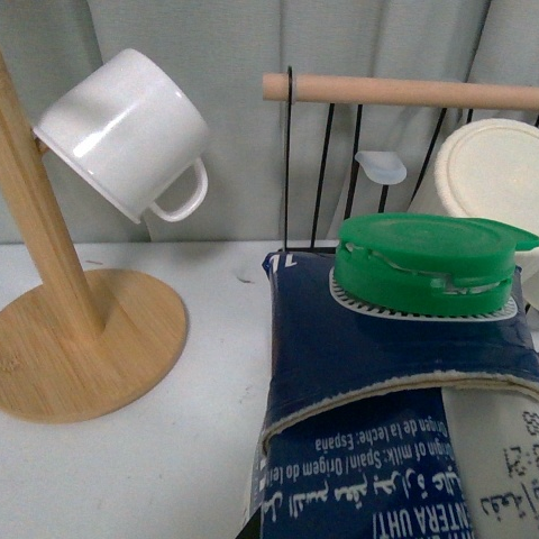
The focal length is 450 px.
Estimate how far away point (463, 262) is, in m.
0.07
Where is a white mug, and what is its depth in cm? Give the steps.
Pixel: (128, 135)
Edges: (77, 85), (204, 196)
Apparent size = √((204 − 77)² + (196 − 85)²) = 169 px
True size ≈ 8.8 cm
Distance = focal length × true size ÷ apparent size = 450 × 8.8 ÷ 169 = 23.4 cm
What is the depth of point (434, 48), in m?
0.29
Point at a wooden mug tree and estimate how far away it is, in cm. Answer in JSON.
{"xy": [32, 224], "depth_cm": 22.6}
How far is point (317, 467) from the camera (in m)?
0.06
